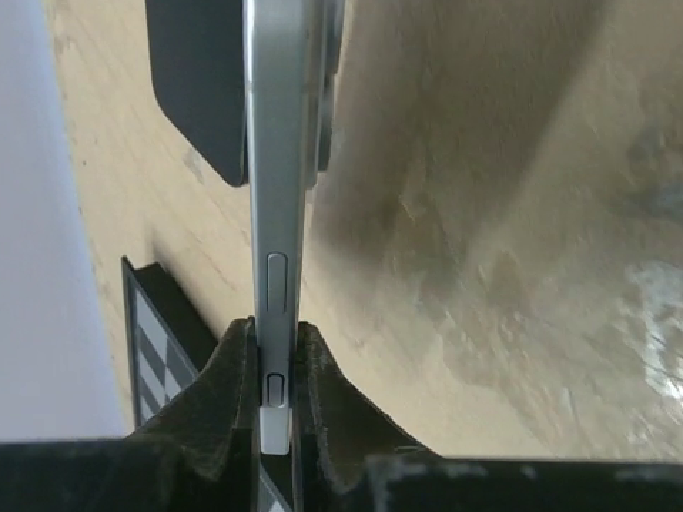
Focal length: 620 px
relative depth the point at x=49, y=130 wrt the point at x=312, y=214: 22.2 centimeters
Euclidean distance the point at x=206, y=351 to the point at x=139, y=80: 14.2 centimeters
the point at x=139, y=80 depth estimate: 28.3 centimeters
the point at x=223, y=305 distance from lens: 30.9 centimeters
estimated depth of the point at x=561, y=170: 13.2 centimeters
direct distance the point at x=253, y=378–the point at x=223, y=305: 20.7 centimeters
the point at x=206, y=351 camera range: 32.7 centimeters
